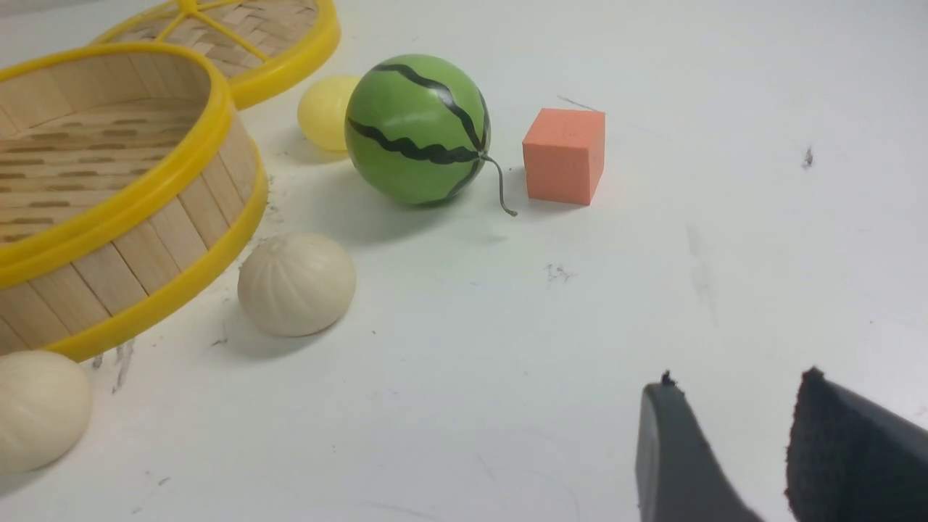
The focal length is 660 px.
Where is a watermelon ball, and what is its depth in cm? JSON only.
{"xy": [417, 118], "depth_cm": 31.7}
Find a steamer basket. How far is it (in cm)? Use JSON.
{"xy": [146, 125], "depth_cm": 42.2}
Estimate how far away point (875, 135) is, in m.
0.354
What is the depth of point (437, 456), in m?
0.259
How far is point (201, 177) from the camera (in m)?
0.328
